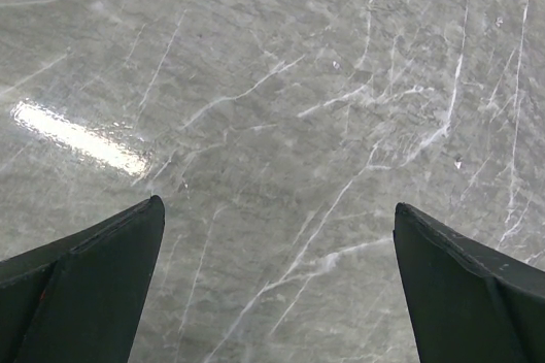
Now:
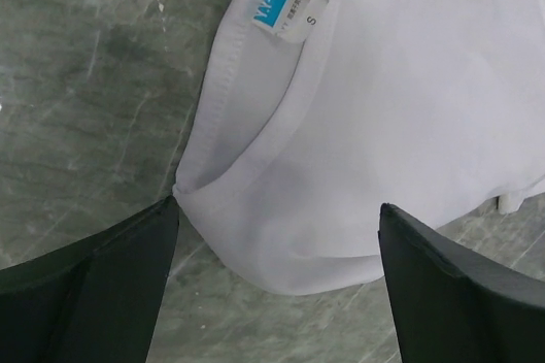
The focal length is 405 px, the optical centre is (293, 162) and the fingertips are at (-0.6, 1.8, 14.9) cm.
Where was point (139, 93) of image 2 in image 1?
[175, 236]
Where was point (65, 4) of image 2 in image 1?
[136, 191]
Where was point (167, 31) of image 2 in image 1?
[190, 198]
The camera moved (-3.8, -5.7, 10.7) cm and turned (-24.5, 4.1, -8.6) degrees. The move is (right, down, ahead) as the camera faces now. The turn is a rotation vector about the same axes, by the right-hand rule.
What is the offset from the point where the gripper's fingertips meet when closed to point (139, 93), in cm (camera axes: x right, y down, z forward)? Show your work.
Same point in image 1: (175, 236)
Lens distortion: small
Corrected for the turn = (175, 236) rotated by (24.5, -4.1, 8.6) degrees = (142, 38)
Shift in y = 38 − 93 = -55 px
Pixels from centre = 38 − 162 = -124 px
Depth = (focal length × move down − pixels from centre × move ahead) ÷ shift = (405 × (-5.7) − (-124) × 10.7) ÷ (-55) = (-2308.5 − (-1326.8)) ÷ (-55) = -981.7 ÷ (-55) = 17.8 cm
Right of the camera = (x − centre x) × depth ÷ focal length = (139 − 293) × 17.8 ÷ 405 = -6.8 cm
Down from the camera = (y − centre y) × depth ÷ focal length = (93 − 162) × 17.8 ÷ 405 = -3.0 cm
From the fingertips = (right, down, depth) − fingertips = (-6.8, -3.0, 17.8) − (-0.6, 1.8, 14.9) = (-6.2, -4.8, 2.9) cm
Would the fingertips close on that exact spot? no
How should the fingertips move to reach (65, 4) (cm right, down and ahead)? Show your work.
Same point in image 1: (136, 191)
Lens distortion: small, but there's too little parallax to triangulate reliably
Depth by eye ≈ 15.7 cm
Right of the camera ≈ -9.0 cm
Down from the camera ≈ -6.2 cm
From the fingertips = (right, down, depth) − fingertips = (-9.0, -6.2, 15.7) − (-0.6, 1.8, 14.9) = (-8.4, -8.0, 0.8) cm
Would the fingertips close on that exact spot? no
